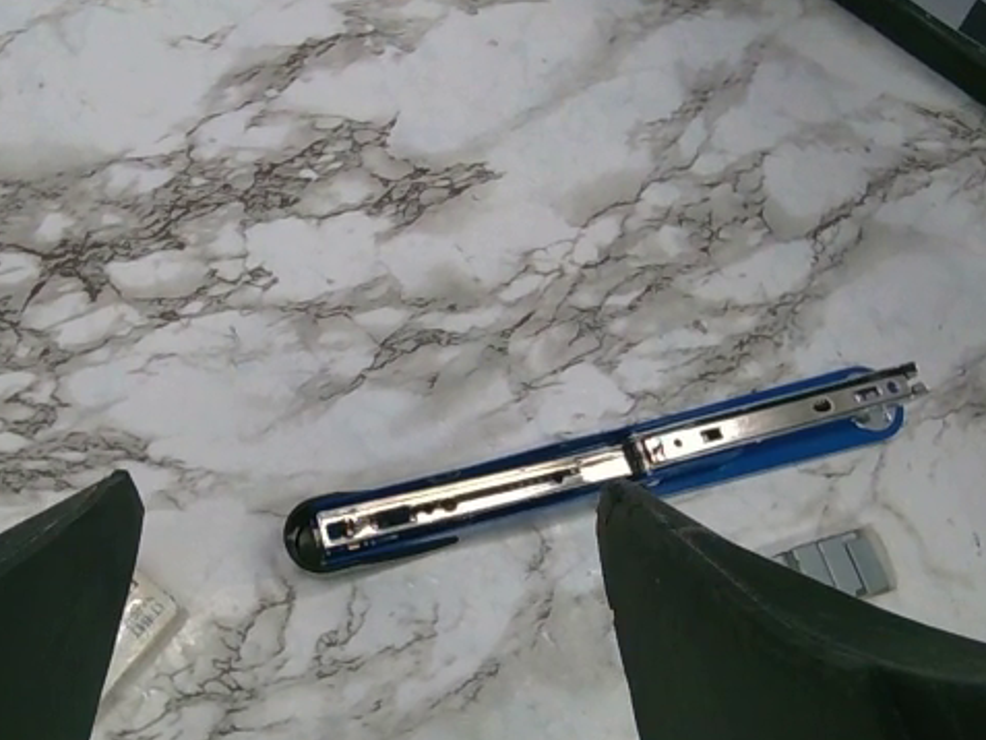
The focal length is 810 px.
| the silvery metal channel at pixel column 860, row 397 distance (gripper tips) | 0.285 metres. |
